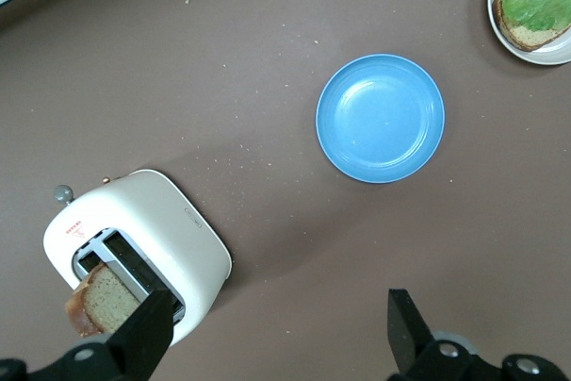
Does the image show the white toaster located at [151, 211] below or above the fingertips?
above
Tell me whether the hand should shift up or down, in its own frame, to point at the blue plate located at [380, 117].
up
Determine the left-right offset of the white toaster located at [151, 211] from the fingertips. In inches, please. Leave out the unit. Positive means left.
+7.6
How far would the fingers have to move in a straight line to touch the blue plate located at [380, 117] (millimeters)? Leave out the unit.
450
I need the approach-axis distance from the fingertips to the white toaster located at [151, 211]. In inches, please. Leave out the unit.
12.3
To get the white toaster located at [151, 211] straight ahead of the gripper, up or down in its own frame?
down
